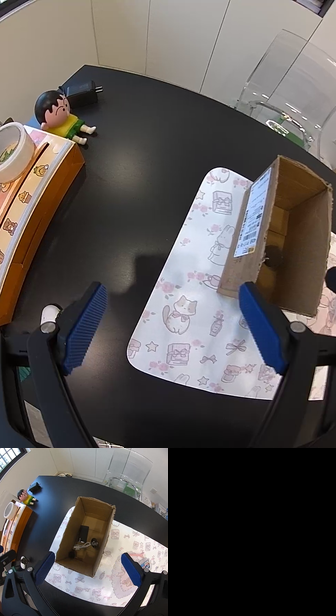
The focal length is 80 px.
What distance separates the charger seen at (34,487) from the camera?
14.8 inches.

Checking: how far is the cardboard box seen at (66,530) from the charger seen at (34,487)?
16.6 inches.

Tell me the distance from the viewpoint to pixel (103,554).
11.9 inches.

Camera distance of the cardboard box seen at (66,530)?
8.0 inches.

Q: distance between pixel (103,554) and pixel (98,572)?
3.2 inches.

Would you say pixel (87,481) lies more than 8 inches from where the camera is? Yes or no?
Yes.

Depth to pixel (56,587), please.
11.3 inches.

